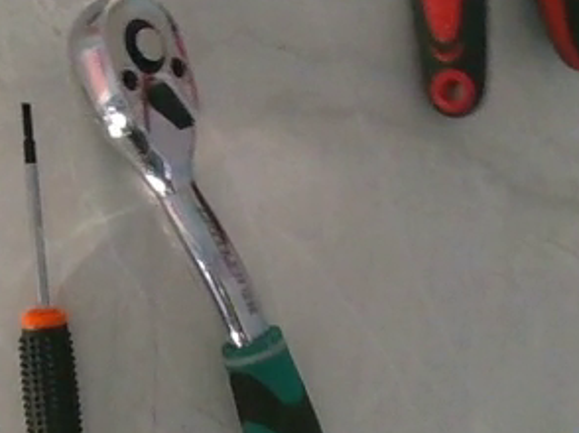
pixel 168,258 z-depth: 19.9cm.
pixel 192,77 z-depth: 19.7cm.
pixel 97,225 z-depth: 19.4cm.
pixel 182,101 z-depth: 18.8cm.
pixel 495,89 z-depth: 22.3cm.
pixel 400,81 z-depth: 21.6cm.
